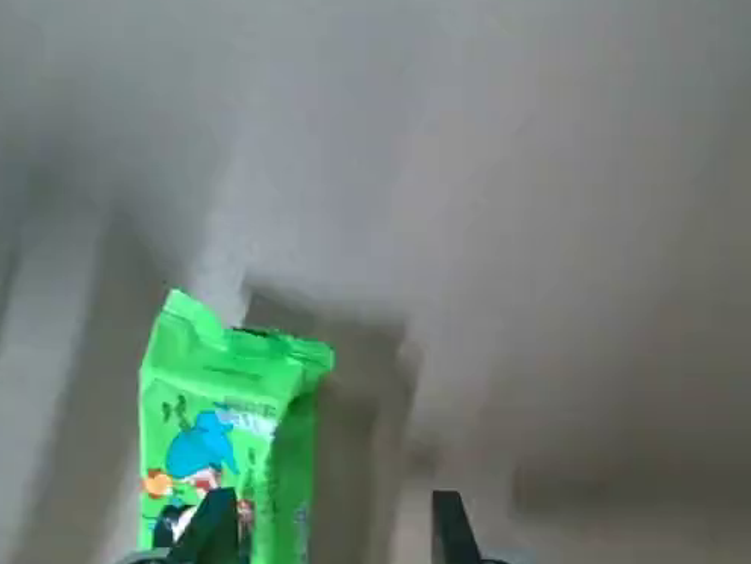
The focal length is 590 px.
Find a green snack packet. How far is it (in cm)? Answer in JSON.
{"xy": [226, 394], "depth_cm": 15.5}
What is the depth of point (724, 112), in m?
0.145
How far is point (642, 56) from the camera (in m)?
0.150
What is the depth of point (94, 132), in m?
0.208
